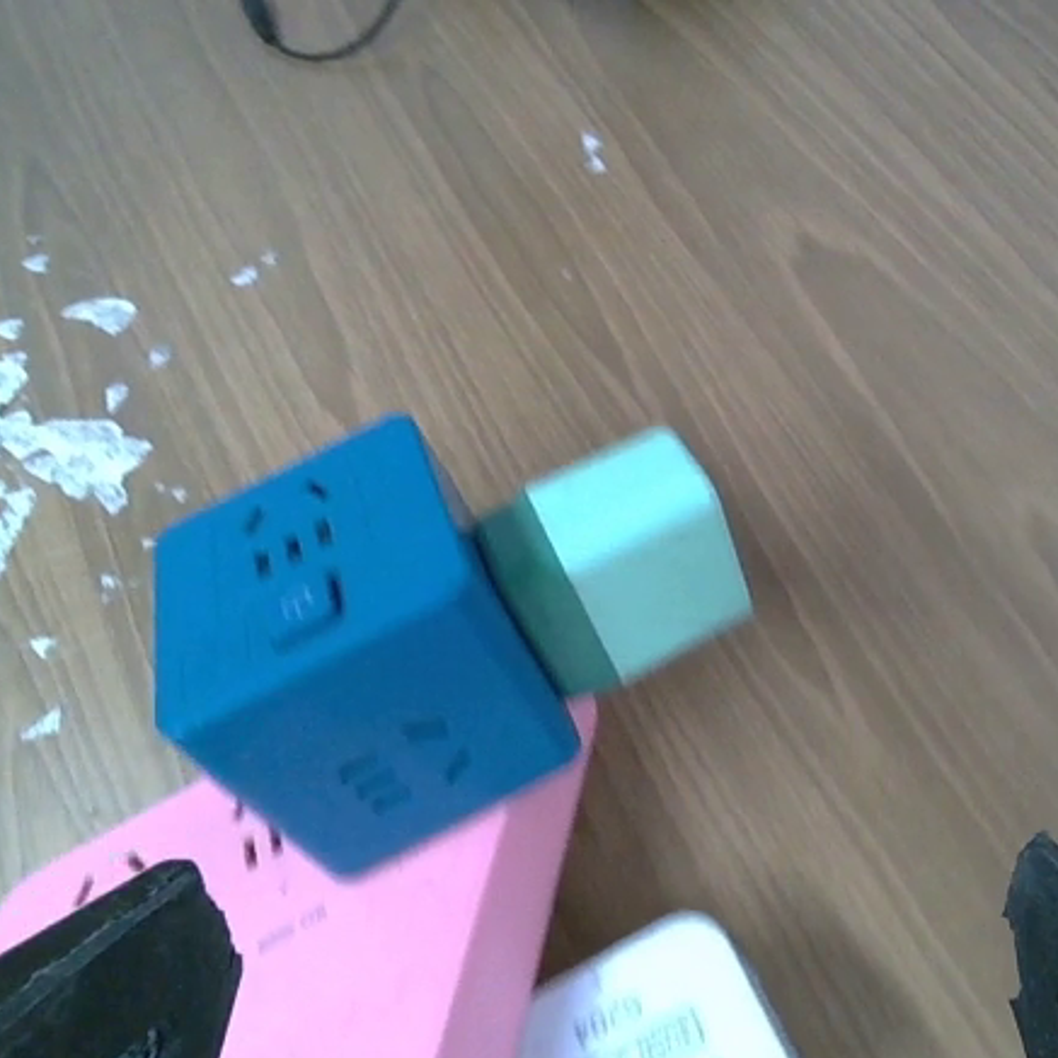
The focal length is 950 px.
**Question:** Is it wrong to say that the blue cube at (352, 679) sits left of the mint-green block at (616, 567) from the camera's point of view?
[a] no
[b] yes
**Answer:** [a] no

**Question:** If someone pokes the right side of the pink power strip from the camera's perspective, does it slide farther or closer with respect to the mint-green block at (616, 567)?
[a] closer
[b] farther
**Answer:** [b] farther

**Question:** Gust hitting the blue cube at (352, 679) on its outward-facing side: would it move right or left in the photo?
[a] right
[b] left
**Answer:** [a] right

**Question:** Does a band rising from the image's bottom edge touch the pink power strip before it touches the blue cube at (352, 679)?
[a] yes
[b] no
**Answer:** [a] yes

